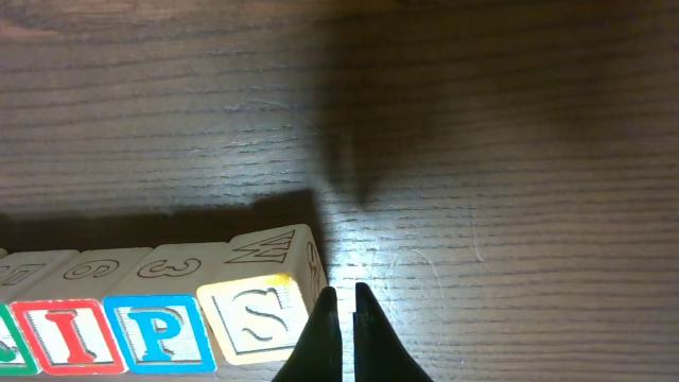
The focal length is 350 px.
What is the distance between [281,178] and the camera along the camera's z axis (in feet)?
0.378

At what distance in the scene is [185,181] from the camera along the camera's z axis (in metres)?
0.118

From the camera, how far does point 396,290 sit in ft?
0.417

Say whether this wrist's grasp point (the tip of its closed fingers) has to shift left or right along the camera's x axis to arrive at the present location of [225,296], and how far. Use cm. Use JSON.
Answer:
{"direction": "left", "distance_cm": 3.1}

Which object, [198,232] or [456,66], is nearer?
[456,66]

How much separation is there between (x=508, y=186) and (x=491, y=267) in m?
0.031

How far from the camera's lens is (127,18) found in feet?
0.332

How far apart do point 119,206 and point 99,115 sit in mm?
32

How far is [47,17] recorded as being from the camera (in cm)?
10.3

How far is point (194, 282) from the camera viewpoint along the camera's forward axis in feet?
0.329

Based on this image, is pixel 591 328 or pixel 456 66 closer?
pixel 456 66

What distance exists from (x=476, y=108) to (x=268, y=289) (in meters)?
0.081

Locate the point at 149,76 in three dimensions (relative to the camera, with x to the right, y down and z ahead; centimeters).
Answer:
(-5.8, -3.5, 10.7)

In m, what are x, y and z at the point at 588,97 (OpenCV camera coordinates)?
(0.074, -0.027, 0.100)

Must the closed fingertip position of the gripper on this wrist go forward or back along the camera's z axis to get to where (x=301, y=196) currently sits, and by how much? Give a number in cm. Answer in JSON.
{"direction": "forward", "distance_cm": 2.2}

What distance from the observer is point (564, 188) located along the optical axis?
11.0 centimetres

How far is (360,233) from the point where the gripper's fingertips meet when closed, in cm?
3.3

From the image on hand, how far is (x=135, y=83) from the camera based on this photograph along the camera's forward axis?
108 mm

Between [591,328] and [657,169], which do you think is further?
[591,328]

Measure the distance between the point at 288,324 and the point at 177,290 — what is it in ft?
0.109

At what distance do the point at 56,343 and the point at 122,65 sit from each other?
0.295 ft

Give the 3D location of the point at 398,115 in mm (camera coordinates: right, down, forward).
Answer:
(19, -23, 105)

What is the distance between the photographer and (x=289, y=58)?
10.2 cm

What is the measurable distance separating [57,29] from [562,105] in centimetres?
15.4

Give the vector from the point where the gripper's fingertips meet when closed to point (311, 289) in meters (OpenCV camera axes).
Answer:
(-0.007, -0.004, 0.012)
